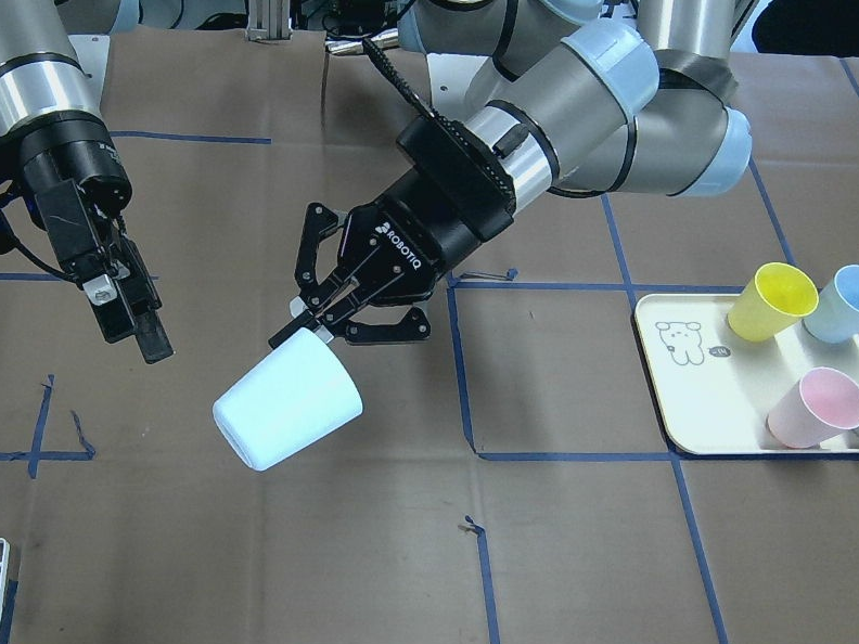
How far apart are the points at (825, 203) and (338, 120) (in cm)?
71.3
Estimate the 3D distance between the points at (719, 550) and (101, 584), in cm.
66.2
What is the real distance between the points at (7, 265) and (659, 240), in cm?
86.8
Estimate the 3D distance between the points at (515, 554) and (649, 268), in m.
0.448
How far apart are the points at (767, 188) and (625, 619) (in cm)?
68.6
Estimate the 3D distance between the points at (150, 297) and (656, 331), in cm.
67.0
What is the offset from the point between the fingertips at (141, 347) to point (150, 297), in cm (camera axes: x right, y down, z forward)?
-0.5, -3.8, 4.9
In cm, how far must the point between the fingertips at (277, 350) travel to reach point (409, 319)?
9.6
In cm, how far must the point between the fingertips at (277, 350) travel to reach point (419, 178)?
15.6
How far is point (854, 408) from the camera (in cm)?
84.2
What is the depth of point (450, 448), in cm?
86.8
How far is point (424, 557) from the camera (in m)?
0.804
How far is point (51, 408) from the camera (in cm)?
87.1
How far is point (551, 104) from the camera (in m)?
0.515
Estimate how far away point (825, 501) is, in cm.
86.2
